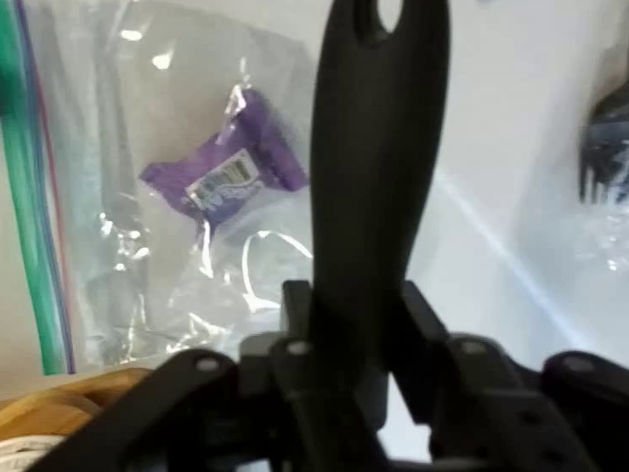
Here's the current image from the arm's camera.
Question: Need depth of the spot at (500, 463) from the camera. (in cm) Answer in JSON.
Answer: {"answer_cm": 9.4}

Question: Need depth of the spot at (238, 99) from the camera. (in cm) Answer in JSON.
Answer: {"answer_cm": 26.1}

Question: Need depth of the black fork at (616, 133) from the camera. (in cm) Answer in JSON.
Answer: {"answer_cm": 31.6}

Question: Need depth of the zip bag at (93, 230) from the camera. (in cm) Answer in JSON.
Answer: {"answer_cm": 27.5}

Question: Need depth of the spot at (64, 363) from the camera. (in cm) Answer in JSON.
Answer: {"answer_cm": 29.6}

